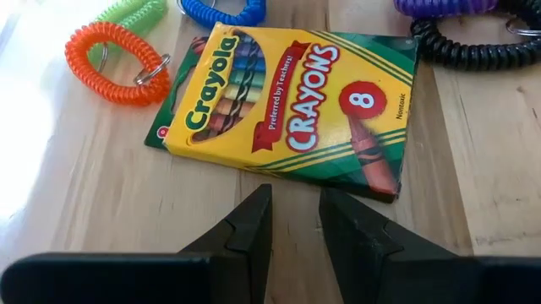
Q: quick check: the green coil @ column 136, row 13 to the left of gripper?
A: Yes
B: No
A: A: Yes
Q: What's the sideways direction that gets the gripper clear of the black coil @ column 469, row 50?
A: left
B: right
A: A: left
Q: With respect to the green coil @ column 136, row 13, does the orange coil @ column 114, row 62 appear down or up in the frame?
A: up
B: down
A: B: down
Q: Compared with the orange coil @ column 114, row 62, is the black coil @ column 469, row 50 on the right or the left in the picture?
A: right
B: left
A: A: right
